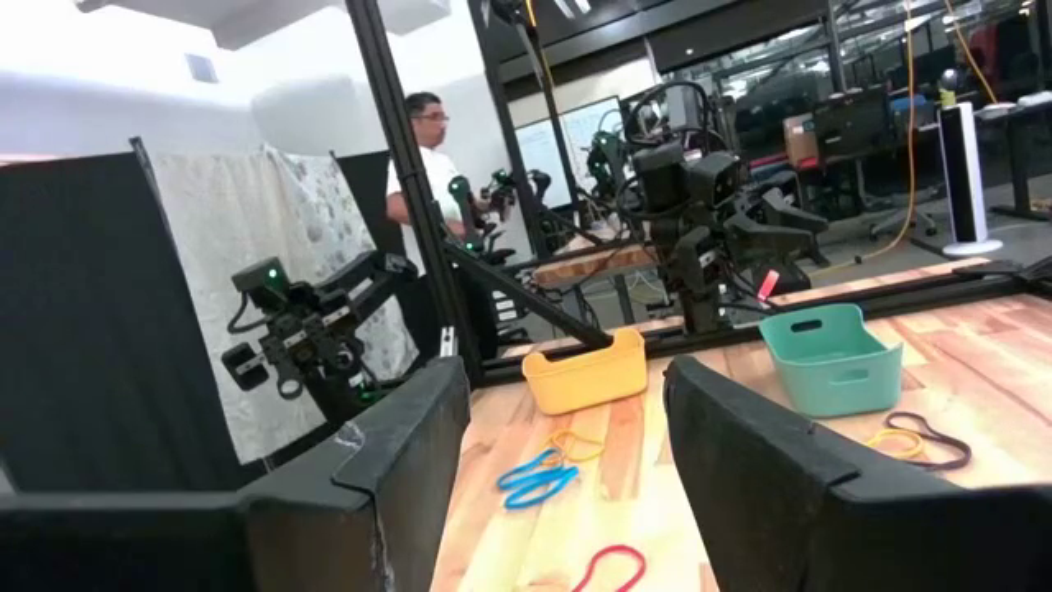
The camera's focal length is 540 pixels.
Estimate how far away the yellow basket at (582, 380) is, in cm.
65.4
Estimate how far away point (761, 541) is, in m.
0.07
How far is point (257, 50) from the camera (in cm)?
328.8
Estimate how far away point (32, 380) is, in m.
1.41
